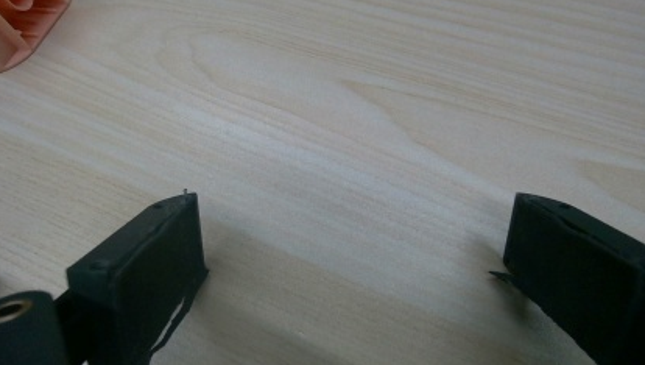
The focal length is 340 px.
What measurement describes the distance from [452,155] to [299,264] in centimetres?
6.4

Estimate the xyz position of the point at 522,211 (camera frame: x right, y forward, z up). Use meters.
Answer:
(0.048, 0.081, -0.007)

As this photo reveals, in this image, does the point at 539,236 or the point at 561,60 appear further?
the point at 561,60

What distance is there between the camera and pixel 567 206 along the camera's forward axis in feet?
0.250

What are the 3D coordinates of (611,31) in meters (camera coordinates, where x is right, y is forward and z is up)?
(0.124, 0.145, 0.065)

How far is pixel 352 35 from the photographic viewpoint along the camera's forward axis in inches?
5.74

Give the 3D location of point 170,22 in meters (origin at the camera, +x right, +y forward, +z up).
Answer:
(-0.068, 0.151, 0.072)

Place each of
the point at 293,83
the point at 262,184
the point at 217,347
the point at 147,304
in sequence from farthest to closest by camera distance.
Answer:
1. the point at 293,83
2. the point at 262,184
3. the point at 217,347
4. the point at 147,304

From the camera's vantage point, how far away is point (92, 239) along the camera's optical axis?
0.336ft

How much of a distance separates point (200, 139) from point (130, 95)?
37 mm

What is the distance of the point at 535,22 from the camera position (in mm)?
149

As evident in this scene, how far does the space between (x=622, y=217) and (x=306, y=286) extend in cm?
10.1

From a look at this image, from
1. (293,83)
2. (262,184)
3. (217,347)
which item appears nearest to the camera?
(217,347)

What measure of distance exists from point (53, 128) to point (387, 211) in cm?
12.4

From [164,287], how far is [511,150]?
0.375 ft

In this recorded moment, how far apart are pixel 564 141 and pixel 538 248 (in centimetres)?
6.3

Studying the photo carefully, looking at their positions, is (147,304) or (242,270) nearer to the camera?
(147,304)

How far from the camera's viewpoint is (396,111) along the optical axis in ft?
0.412

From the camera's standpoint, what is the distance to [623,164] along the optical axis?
0.114m

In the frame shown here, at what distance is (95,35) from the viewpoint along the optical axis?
14.7 centimetres

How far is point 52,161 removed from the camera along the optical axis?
0.116 m

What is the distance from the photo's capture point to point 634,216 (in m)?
0.105
